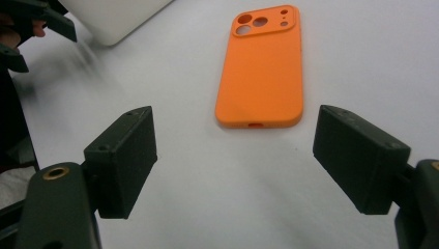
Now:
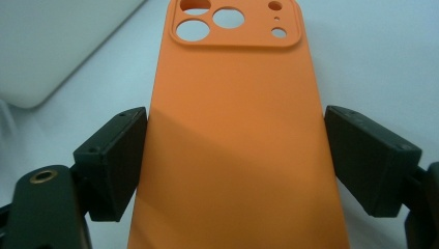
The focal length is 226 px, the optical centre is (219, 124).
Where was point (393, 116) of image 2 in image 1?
[340, 52]
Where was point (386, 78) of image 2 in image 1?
[341, 35]
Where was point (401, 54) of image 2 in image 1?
[352, 24]
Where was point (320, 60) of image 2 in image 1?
[308, 25]
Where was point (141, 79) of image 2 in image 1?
[191, 32]
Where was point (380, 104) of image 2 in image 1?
[335, 47]
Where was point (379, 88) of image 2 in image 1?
[336, 40]
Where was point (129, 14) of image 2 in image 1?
out of view
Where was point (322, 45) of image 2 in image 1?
[311, 17]
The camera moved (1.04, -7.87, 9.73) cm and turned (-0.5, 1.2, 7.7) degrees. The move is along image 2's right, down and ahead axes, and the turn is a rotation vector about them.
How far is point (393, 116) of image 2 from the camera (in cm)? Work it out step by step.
Match in image 1: (340, 52)
Lens distortion: small
Corrected for the turn = (340, 52) rotated by (0.5, -1.2, -7.7) degrees = (324, 35)
Parallax in y = 35 - 116 = -81 px
Pixels from centre = 35 - 124 = -89 px
Depth = (focal length * move down - pixels from centre * move ahead) / parallax = (226 * (-7.87) - (-89) * 9.73) / (-81) = (-1778.62 - (-865.97)) / (-81) = -912.65 / (-81) = 11.3 cm
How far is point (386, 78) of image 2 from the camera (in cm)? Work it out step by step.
Match in image 1: (341, 35)
Lens distortion: small
Corrected for the turn = (341, 35) rotated by (0.5, -1.2, -7.7) degrees = (322, 19)
Parallax in x = 322 - 386 = -64 px
Pixels from centre = 322 - 219 = 103 px
Depth = (focal length * move right - pixels from centre * move ahead) / parallax = (226 * 1.04 - 103 * 9.73) / (-64) = (235.04 - 1002.19) / (-64) = -767.15 / (-64) = 12.0 cm
